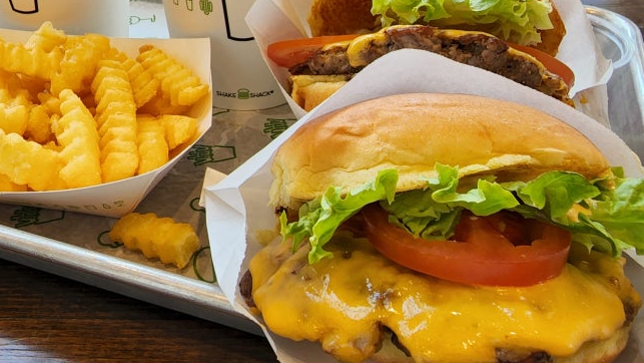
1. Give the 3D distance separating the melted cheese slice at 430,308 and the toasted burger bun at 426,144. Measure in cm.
Approximately 4.8 cm.
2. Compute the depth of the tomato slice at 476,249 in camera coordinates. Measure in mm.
Approximately 311 mm.
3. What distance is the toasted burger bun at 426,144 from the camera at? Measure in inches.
Approximately 12.6 in.
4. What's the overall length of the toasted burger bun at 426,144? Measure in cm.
Approximately 9.7 cm.
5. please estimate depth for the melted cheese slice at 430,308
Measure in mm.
Approximately 307 mm.
